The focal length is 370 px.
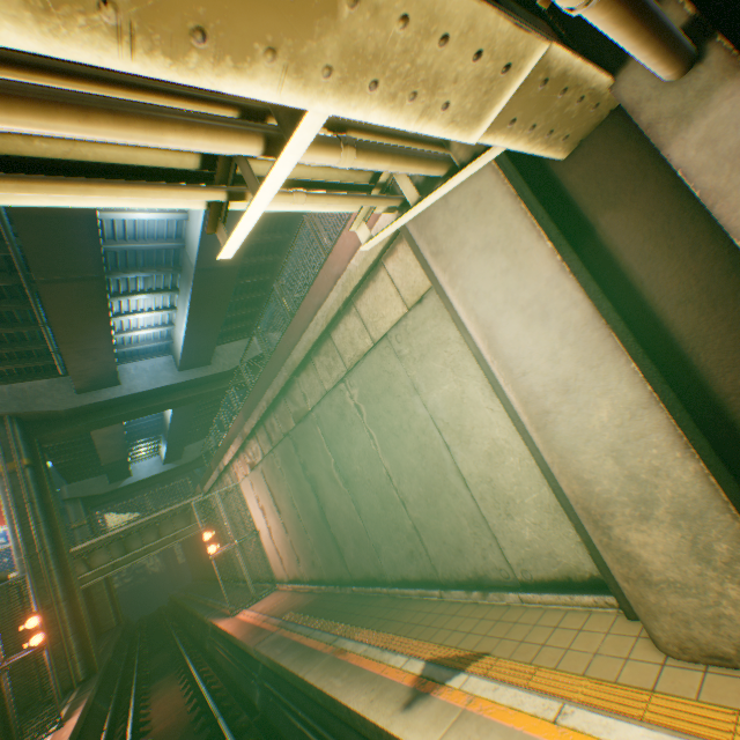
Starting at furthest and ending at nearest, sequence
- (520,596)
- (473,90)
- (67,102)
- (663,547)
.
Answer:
1. (520,596)
2. (663,547)
3. (473,90)
4. (67,102)

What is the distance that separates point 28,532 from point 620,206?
26.1 m

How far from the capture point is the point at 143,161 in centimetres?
312

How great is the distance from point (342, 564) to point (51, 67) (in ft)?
37.7

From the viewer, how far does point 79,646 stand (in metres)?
17.5

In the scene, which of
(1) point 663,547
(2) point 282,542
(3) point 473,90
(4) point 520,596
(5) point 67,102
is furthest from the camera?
(2) point 282,542

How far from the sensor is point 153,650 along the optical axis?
23.2m

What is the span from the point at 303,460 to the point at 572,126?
33.0 feet

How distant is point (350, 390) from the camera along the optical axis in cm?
822

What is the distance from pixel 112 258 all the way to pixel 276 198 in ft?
54.0

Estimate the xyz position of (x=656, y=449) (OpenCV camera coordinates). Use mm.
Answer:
(2488, 689, 3217)

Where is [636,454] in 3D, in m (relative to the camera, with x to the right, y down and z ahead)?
(2.41, 0.77, 3.35)

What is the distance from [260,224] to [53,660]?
72.7 feet

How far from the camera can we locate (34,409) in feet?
65.7

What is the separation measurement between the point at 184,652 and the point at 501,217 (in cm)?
2201

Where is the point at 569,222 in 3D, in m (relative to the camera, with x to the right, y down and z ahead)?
(1.97, -1.45, 3.65)

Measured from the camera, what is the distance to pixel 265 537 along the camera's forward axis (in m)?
16.3

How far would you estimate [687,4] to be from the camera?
246 centimetres

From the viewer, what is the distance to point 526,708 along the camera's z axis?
3.80m

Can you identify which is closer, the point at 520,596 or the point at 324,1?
the point at 324,1

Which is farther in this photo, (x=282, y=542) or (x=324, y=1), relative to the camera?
(x=282, y=542)

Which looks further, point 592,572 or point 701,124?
point 592,572

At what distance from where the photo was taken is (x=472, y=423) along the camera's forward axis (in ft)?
19.1
